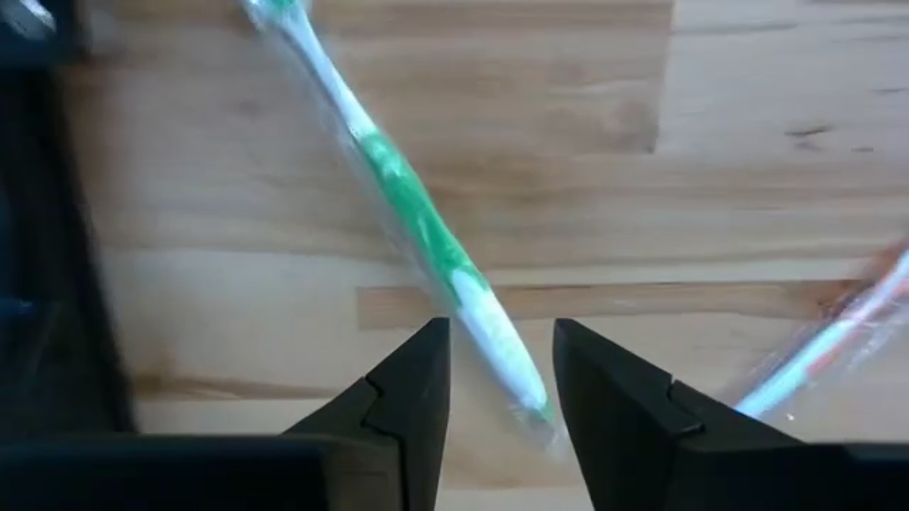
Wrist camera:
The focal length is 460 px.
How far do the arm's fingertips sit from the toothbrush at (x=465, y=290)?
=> 4.7 cm.
